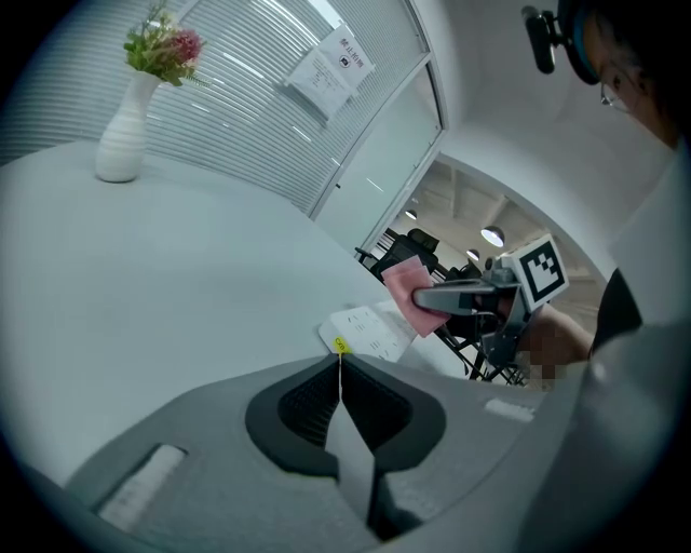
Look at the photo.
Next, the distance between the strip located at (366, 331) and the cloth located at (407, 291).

Approximately 8.1 cm.

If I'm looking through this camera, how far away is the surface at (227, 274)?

Approximately 16.9 cm.

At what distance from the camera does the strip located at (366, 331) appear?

Approximately 19.0 cm.

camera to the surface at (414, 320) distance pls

Approximately 21.0 cm.

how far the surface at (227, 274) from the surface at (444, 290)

Approximately 26.3 cm.

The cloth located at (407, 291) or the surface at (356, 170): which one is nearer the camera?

The cloth located at (407, 291).

